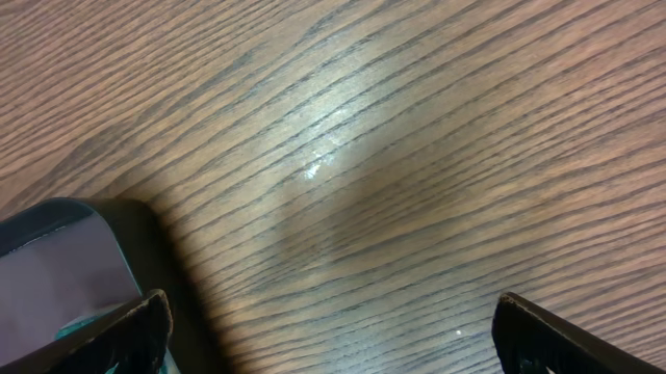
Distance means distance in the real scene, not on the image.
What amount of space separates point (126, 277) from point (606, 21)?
287 millimetres

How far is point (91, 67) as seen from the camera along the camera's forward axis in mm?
188

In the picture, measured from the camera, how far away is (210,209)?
0.191 meters

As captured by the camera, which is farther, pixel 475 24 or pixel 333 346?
pixel 333 346

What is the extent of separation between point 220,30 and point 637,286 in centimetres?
25.6

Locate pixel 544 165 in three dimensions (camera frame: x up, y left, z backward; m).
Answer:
(0.010, -0.109, -0.171)

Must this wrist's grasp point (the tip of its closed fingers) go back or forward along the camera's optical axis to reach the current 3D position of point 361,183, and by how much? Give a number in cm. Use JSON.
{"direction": "forward", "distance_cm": 8.6}

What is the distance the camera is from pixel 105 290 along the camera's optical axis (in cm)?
19.9

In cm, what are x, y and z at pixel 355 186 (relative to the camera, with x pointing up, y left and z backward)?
(-0.1, -1.4, -18.1)

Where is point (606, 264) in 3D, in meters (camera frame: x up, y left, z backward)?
(-0.041, -0.143, -0.173)

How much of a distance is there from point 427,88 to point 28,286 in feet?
0.854

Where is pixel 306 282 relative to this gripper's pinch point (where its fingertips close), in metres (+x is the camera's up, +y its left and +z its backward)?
(-0.020, 0.013, -0.095)

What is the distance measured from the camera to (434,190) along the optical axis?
177mm

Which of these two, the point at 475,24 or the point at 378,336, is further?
the point at 378,336

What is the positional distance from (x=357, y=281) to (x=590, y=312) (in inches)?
4.88

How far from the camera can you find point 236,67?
180mm

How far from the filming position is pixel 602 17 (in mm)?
160

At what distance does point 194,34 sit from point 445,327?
0.691ft

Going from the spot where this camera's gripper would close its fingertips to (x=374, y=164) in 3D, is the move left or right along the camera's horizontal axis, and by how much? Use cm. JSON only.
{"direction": "right", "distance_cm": 2.4}

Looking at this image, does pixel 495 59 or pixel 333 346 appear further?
pixel 333 346

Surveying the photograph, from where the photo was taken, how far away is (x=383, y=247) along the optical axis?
7.22 inches

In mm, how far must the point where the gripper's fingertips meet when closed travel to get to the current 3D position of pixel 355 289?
97

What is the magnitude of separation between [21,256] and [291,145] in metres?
0.179

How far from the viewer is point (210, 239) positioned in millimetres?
193

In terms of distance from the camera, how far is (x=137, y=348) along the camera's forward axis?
8.1 centimetres
